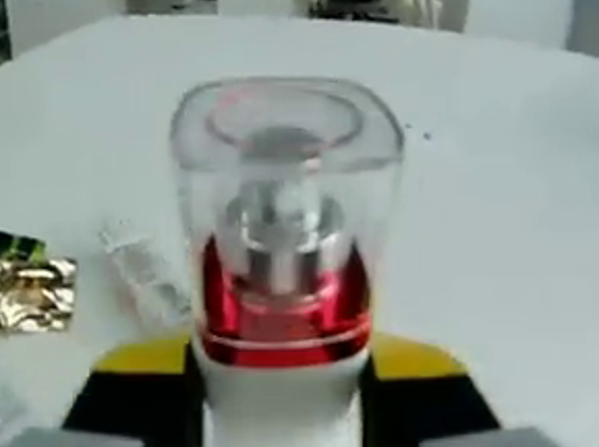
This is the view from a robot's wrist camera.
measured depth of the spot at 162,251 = 28 centimeters
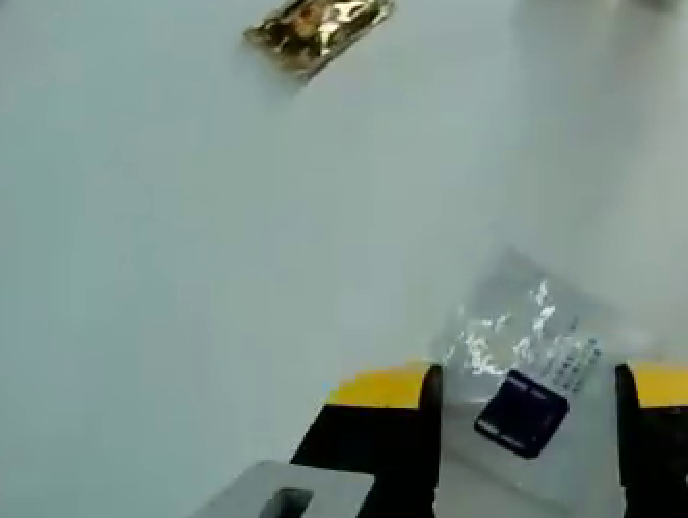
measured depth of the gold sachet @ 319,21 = 20 centimeters
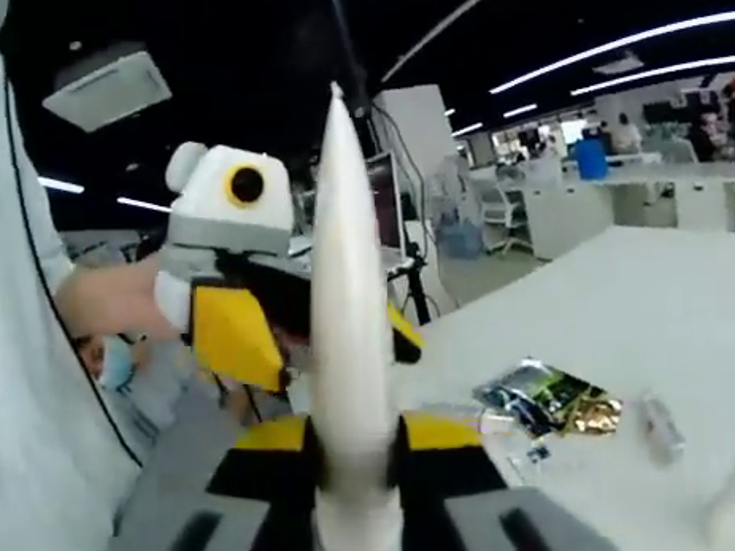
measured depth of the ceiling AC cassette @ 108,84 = 167 centimeters
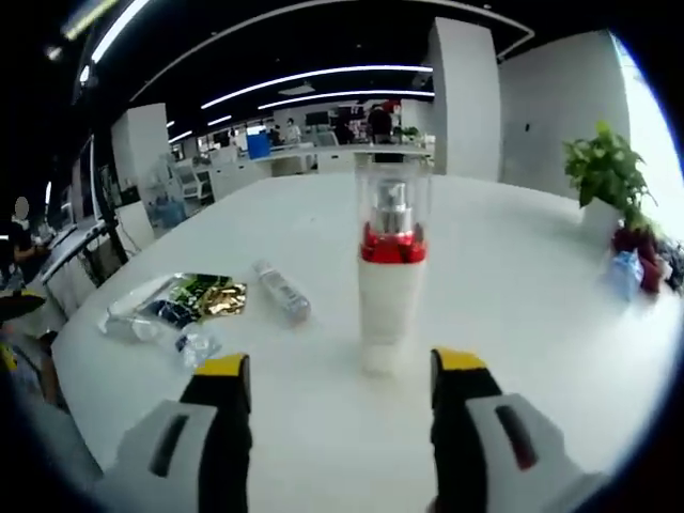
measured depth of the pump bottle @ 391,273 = 12 centimeters
